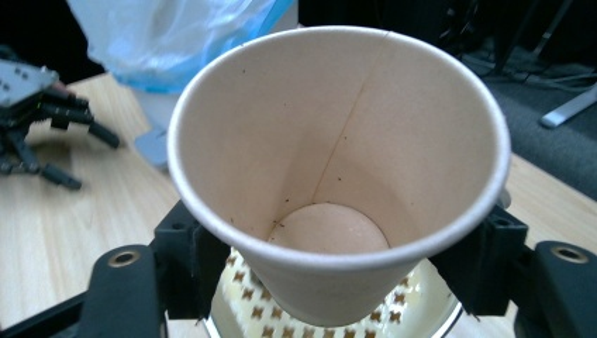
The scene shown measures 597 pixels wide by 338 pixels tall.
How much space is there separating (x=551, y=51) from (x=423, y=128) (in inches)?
89.40

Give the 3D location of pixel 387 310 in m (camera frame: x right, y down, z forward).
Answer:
(0.052, 0.081, 0.175)

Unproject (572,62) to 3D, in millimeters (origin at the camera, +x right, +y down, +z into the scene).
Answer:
(1543, -596, 1712)

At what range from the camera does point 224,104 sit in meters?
0.083

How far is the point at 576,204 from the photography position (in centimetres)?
34.0

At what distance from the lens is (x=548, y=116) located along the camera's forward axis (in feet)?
4.631

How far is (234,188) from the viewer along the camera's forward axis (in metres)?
0.094

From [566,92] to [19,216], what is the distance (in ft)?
7.075

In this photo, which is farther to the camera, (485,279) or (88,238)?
(88,238)

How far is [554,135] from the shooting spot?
137.2cm

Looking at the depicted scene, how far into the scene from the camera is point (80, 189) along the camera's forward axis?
0.369 meters

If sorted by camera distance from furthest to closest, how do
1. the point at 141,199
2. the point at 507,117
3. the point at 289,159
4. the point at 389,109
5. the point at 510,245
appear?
the point at 507,117 > the point at 141,199 > the point at 289,159 > the point at 389,109 > the point at 510,245

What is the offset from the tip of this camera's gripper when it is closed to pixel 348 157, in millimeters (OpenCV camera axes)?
(12, -11, 15)

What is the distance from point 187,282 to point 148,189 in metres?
0.333

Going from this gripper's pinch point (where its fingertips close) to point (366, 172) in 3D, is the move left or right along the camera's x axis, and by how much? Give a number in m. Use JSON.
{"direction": "right", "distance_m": 0.020}

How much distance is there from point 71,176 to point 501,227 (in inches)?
16.44

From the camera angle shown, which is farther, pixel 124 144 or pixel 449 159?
pixel 124 144

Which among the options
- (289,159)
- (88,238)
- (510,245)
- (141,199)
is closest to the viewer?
(510,245)

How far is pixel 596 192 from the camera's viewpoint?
1.172 m

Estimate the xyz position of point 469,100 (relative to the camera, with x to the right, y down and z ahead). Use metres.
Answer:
(0.039, -0.016, 0.070)

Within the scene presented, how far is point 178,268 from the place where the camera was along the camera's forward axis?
7.1cm

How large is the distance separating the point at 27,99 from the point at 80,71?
1248mm

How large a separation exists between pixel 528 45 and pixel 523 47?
28 mm

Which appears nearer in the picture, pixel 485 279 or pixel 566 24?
pixel 485 279

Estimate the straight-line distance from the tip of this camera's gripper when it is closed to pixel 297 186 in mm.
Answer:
32

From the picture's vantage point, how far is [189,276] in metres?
0.071

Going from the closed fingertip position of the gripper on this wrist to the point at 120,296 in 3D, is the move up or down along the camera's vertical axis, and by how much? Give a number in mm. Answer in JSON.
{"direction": "down", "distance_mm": 16}
